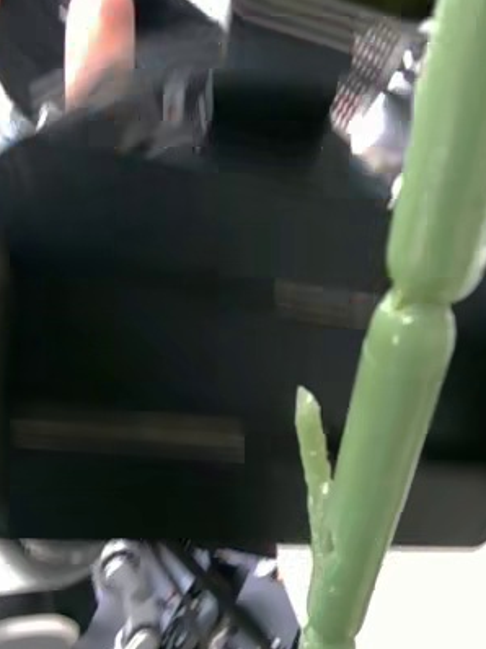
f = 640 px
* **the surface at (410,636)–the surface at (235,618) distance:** 91.6 cm
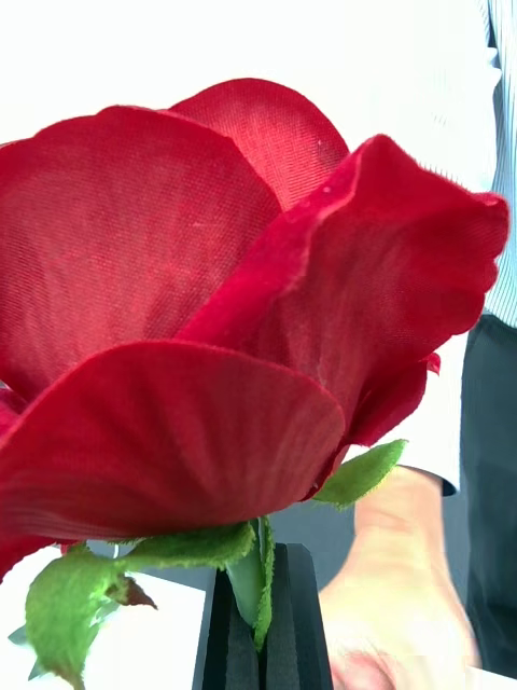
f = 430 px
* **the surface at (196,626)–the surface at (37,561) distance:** 29.3 cm
